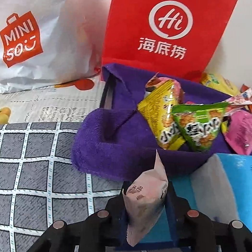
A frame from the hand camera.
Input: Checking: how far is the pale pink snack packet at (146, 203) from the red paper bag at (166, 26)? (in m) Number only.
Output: 0.289
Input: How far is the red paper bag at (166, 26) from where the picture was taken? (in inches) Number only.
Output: 9.1
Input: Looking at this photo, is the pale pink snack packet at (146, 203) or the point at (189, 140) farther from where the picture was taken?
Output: point at (189, 140)
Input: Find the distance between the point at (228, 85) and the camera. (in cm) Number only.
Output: 35.0
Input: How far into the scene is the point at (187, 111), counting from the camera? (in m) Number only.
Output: 0.152
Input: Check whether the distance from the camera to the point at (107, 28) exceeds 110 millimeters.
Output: yes
